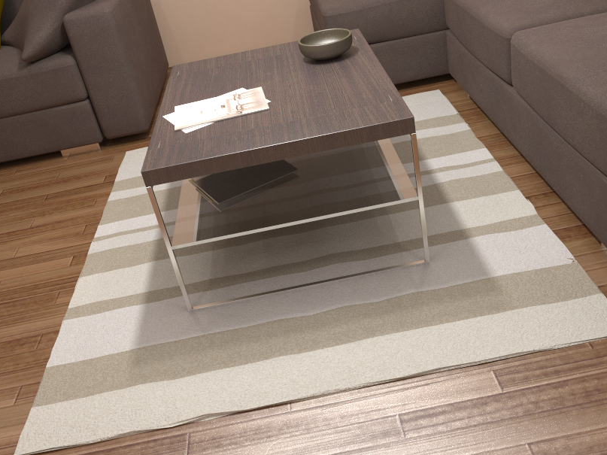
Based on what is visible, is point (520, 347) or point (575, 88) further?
point (575, 88)

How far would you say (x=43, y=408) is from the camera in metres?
2.05

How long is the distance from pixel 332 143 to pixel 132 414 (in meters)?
1.00

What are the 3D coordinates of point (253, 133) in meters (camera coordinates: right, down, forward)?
(-0.16, -0.30, 2.15)

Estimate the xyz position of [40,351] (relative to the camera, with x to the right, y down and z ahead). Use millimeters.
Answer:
(-896, 423, 2313)

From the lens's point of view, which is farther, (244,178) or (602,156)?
(244,178)

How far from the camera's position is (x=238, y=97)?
2.46 m

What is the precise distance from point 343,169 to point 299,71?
1.48 feet

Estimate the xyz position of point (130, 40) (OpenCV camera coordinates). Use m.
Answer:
(-0.97, -1.05, 3.74)

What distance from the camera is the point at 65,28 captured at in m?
3.47

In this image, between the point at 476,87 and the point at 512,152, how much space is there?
1.57 feet

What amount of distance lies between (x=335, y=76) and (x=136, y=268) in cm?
108

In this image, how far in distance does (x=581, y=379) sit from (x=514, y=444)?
0.94 feet

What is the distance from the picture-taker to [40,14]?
11.5 feet

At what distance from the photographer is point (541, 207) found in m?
2.49

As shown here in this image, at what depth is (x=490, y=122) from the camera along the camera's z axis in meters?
3.21

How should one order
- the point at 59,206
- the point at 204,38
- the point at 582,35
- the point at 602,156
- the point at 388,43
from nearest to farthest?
the point at 602,156
the point at 582,35
the point at 59,206
the point at 388,43
the point at 204,38

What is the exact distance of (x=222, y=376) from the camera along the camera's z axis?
2.03 metres

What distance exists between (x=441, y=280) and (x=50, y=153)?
2.67m

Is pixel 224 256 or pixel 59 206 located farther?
pixel 59 206

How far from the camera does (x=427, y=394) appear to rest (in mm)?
1821

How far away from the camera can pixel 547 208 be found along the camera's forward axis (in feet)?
8.14

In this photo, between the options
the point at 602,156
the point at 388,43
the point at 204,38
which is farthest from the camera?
the point at 204,38
